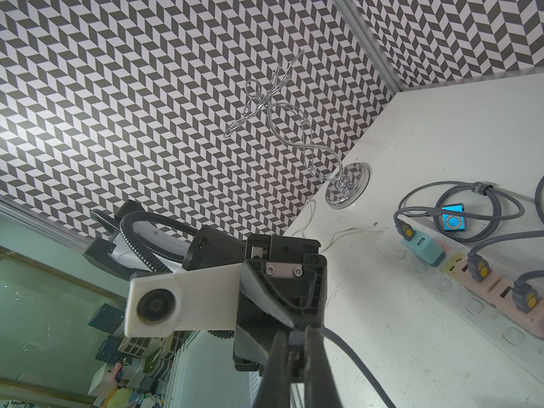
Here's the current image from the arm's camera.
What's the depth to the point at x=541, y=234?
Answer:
Roughly 26.8 cm.
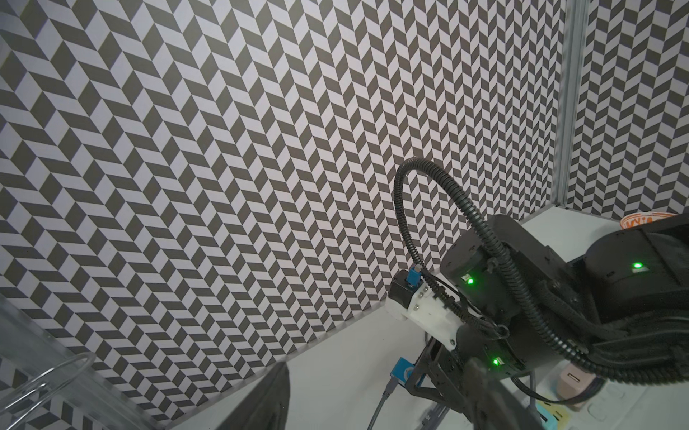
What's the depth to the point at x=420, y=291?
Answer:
Roughly 26.6 cm.
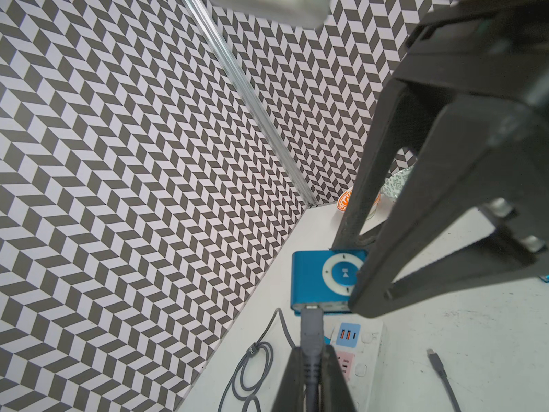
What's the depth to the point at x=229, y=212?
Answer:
Roughly 61.8 cm.
